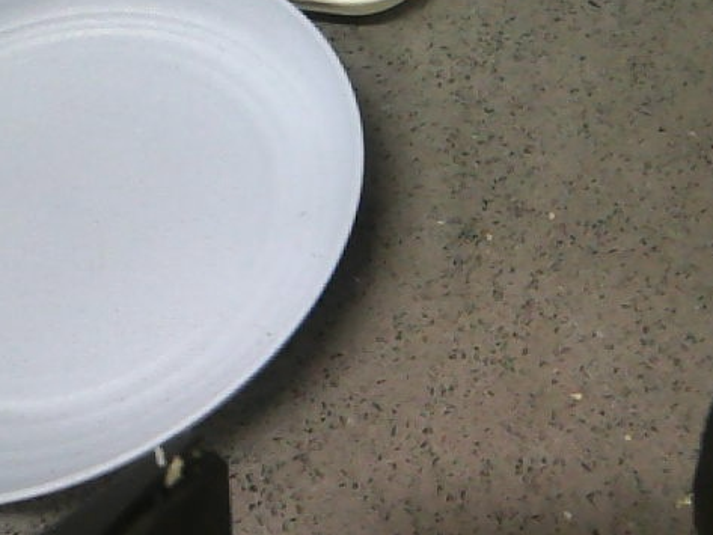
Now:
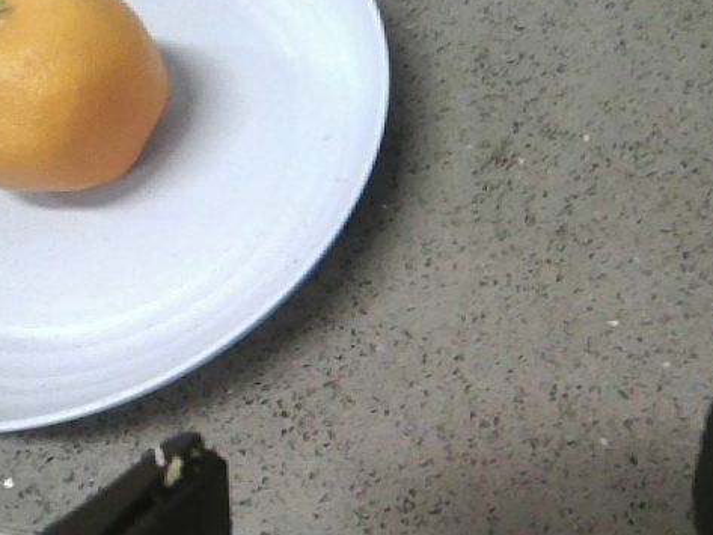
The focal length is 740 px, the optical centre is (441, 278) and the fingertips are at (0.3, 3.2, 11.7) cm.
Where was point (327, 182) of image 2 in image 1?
[302, 257]
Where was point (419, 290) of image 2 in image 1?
[390, 362]
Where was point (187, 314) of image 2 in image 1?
[160, 387]
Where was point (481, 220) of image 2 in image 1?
[451, 294]
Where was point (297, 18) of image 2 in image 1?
[278, 99]
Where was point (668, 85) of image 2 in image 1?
[628, 166]
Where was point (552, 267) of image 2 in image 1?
[518, 340]
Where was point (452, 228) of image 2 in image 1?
[423, 301]
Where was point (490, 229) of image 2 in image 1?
[459, 303]
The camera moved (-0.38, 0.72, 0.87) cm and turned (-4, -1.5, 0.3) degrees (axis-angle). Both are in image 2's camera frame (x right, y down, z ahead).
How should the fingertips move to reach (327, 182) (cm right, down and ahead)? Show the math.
Same point in image 1: (302, 257)
Lens distortion: small
Without the rotation = (302, 257) rotated by (4, 1.5, -0.3) degrees = (321, 206)
Parallax in y = 206 - 182 = 24 px
Pixels from centre = 206 - 278 = -72 px
Depth = (focal length * move down - pixels from centre * move ahead) / parallax = (740 * 0.72 - (-72) * 0.87) / 24 = (532.8 - (-62.64)) / 24 = 595.44 / 24 = 24.8 cm
Right of the camera = (x - centre x) * depth / focal length = (327 - 441) * 24.8 / 740 = -3.8 cm
Down from the camera = (y - centre y) * depth / focal length = (182 - 278) * 24.8 / 740 = -3.2 cm
Offset = (right, down, depth) - fingertips = (-3.8, -3.2, 24.8) - (0.3, 3.2, 11.7) = (-4.1, -6.4, 13.1) cm
Is that point where the fingertips would close? no
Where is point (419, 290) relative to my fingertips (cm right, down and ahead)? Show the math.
Same point in image 1: (390, 362)
Lens distortion: small
Without the rotation = (390, 362) rotated by (4, 1.5, -0.3) degrees = (410, 310)
Parallax in y = 310 - 290 = 20 px
Pixels from centre = 310 - 278 = 32 px
Depth = (focal length * move down - pixels from centre * move ahead) / parallax = (740 * 0.72 - 32 * 0.87) / 20 = (532.8 - 27.84) / 20 = 504.96 / 20 = 25.2 cm
Right of the camera = (x - centre x) * depth / focal length = (419 - 441) * 25.2 / 740 = -0.7 cm
Down from the camera = (y - centre y) * depth / focal length = (290 - 278) * 25.2 / 740 = 0.4 cm
Offset = (right, down, depth) - fingertips = (-0.7, 0.4, 25.2) - (0.3, 3.2, 11.7) = (-1.0, -2.8, 13.5) cm
Is that point where the fingertips would close? no
